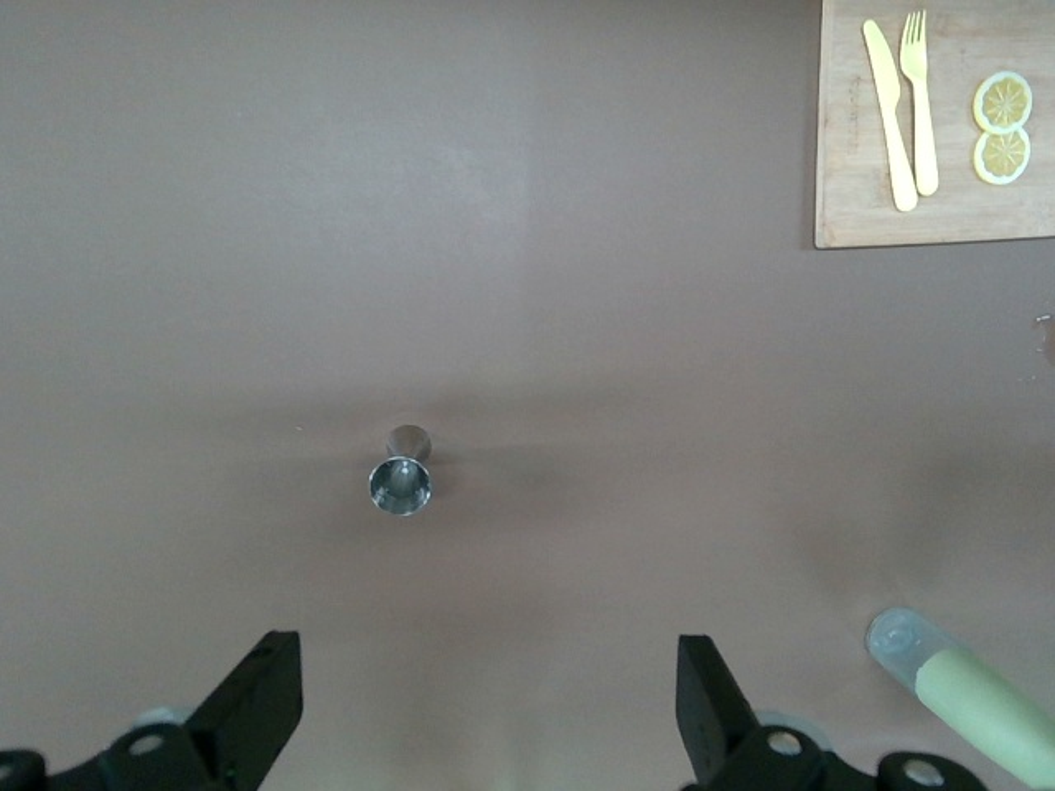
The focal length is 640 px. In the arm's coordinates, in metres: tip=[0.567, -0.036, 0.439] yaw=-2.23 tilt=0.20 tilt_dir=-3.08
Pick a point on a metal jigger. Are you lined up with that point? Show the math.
Metal jigger: at (401, 485)
Spot straight below the gripper: (457, 358)
Offset right in the picture ≈ -0.054 m
Offset up in the picture ≈ -0.098 m
Picture right, in the arm's axes = (cos(yaw), sin(yaw)) = (cos(-2.23), sin(-2.23)) = (-0.612, -0.790)
Picture up, in the arm's axes = (-sin(yaw), cos(yaw)) = (0.790, -0.612)
Move = offset right * picture right + offset up * picture up = -0.054 * (-0.612, -0.790) + (-0.098) * (0.790, -0.612) = (-0.044, 0.103) m
Goal = tip + move = (0.567, -0.036) + (-0.044, 0.103) = (0.523, 0.067) m
Length of the move = sqrt((-0.044)^2 + 0.103^2) = 0.112 m
Lined up (within 0.02 m)? 0.112 >= 0.02, so no
